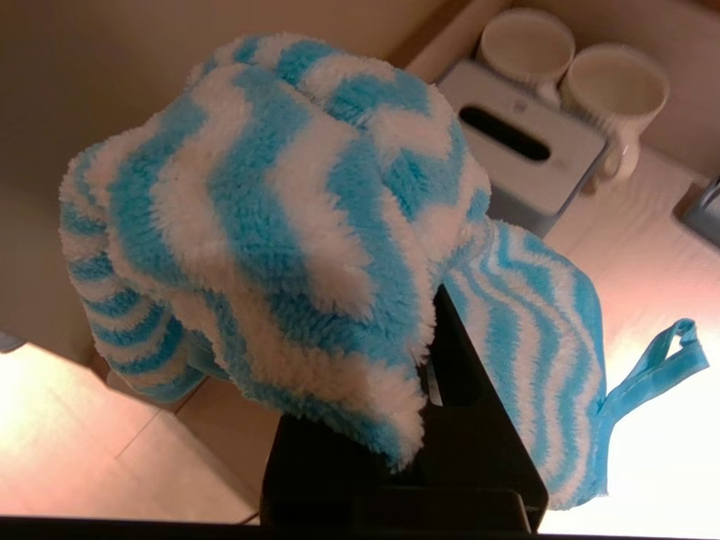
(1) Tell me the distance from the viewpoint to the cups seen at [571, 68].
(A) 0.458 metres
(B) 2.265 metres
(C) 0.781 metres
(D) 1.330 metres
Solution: A
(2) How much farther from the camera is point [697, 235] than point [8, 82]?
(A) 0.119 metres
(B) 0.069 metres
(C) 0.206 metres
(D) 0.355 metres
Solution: D
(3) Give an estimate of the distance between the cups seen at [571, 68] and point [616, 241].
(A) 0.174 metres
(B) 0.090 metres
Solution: A
